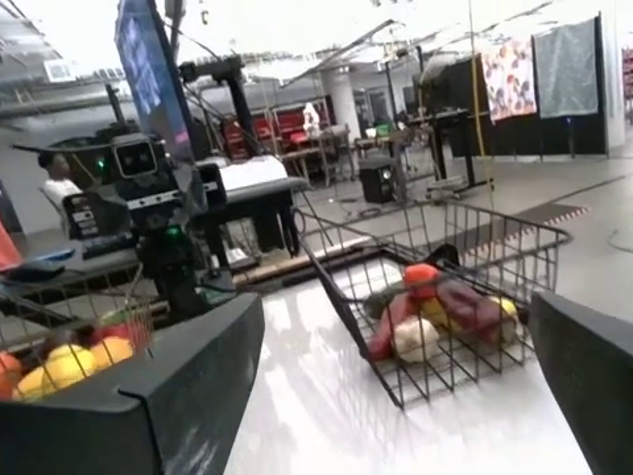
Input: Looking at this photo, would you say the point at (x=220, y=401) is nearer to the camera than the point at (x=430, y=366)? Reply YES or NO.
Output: YES
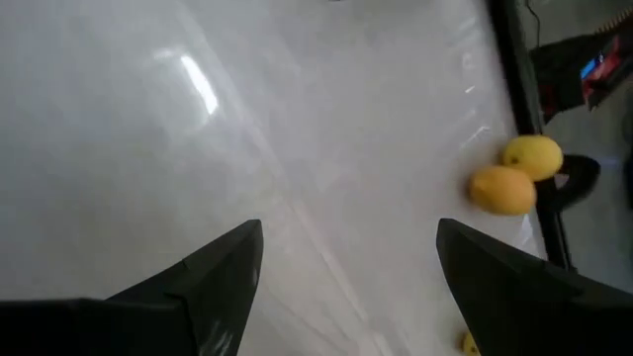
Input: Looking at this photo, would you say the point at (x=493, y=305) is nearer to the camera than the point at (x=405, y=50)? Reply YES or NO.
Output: YES
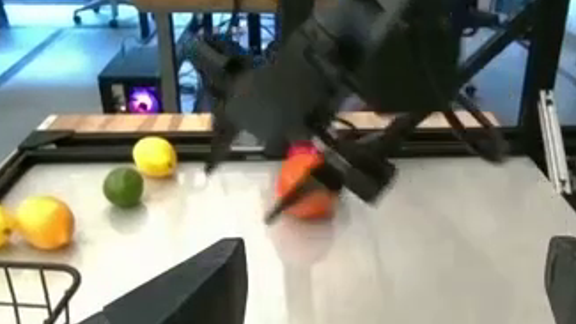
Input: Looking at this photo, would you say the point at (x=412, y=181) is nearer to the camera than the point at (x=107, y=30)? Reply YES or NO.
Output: YES
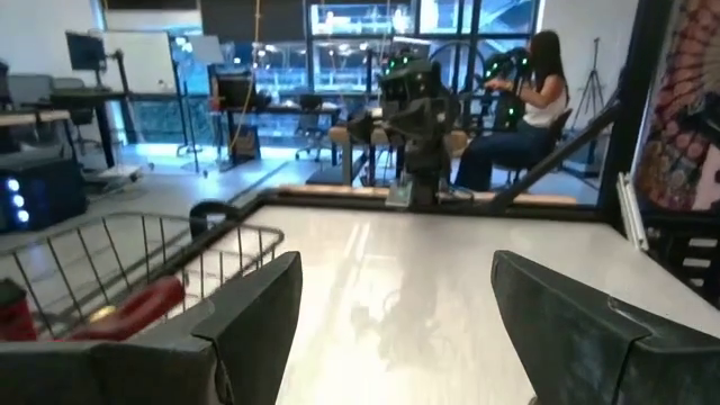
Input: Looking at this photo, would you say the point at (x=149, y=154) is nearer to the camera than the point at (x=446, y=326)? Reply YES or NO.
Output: NO
